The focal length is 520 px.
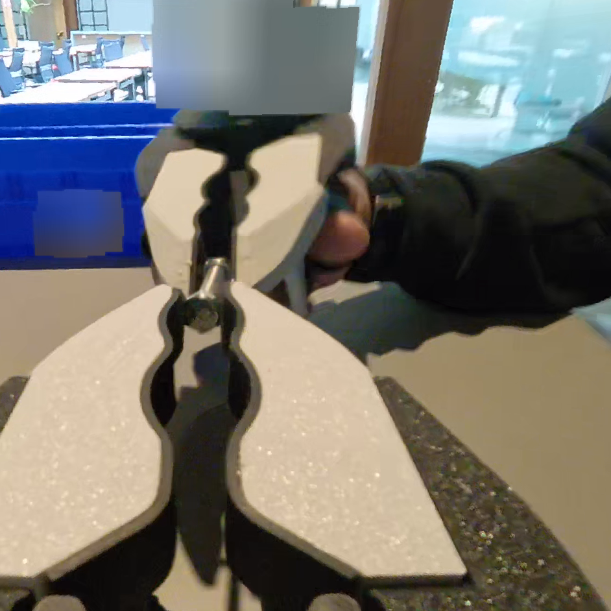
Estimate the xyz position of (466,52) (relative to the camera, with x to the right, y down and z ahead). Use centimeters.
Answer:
(116.7, -194.7, 451.8)

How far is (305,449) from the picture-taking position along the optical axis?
83mm

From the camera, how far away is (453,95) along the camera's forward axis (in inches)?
183.73

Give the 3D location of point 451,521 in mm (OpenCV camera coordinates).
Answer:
(19, 30, 75)

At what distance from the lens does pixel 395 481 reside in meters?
0.08

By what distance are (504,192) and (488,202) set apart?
0.01 m

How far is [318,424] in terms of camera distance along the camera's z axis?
0.09 metres

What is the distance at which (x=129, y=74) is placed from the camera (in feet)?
15.72

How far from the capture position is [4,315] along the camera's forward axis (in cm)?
33.9

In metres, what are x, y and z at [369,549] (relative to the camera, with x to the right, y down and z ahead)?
(0.008, 0.032, 0.069)

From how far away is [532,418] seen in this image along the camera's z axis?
303 millimetres

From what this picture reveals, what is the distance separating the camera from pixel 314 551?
6.6 cm

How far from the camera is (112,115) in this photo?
56.7cm
